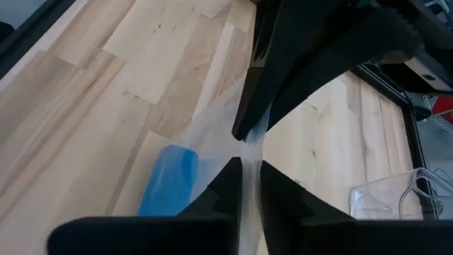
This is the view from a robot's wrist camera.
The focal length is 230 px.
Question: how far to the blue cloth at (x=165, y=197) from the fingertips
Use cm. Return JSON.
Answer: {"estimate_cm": 15.1}

